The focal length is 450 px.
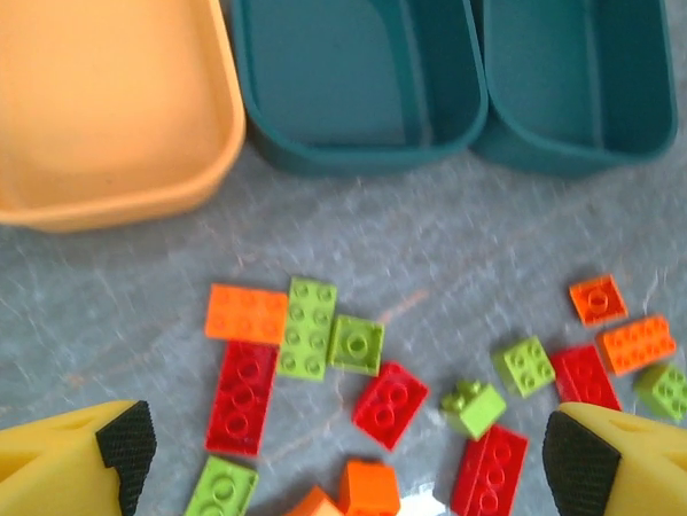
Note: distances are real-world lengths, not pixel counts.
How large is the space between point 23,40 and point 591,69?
0.46 m

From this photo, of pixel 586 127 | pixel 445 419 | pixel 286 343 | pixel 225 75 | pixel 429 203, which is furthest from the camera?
pixel 586 127

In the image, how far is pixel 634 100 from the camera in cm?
37.4

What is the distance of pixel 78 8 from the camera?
31.3 cm

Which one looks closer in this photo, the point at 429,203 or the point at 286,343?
the point at 286,343

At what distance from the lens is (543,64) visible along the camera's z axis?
403 millimetres

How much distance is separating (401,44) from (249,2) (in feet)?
0.41

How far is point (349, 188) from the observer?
1.106 ft

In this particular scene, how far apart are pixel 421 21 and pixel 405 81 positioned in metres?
0.06

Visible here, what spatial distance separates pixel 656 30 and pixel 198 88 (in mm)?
367

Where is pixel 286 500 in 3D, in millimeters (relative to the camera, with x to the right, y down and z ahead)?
(-36, 153, 283)

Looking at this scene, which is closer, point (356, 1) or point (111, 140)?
point (111, 140)

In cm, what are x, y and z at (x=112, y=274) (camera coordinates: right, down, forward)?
(-14.7, 1.1, 28.6)

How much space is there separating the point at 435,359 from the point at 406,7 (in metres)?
0.29

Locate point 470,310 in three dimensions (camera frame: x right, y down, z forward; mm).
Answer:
(96, 39, 341)

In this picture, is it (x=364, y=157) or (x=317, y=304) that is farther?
(x=317, y=304)

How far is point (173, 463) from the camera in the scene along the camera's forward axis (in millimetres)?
273

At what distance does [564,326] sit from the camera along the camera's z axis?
14.07 inches

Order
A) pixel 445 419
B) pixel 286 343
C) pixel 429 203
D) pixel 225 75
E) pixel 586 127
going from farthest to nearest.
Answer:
pixel 586 127 → pixel 429 203 → pixel 445 419 → pixel 286 343 → pixel 225 75

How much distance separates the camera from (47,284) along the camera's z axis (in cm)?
27.6

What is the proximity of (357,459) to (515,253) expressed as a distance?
0.647 ft

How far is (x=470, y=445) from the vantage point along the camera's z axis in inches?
12.22

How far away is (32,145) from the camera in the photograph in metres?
0.29
